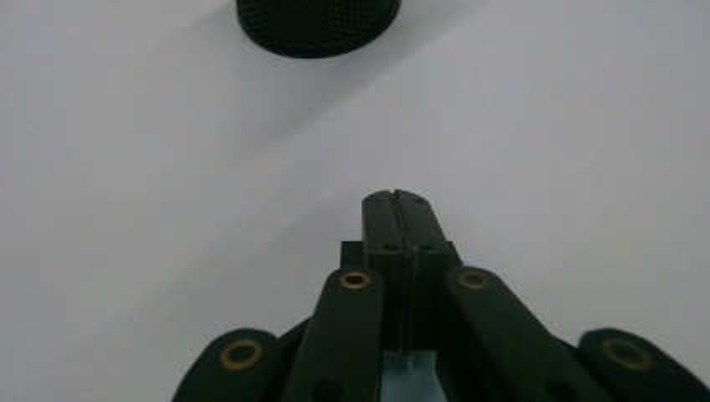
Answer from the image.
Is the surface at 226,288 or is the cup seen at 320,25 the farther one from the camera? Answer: cup seen at 320,25
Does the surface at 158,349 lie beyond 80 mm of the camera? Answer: Yep
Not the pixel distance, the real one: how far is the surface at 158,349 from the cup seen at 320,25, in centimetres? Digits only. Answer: 13.7
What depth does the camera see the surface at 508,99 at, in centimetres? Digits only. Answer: 15.1
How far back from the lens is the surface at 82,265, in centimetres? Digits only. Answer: 12.8
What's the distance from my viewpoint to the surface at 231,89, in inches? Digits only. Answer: 6.3
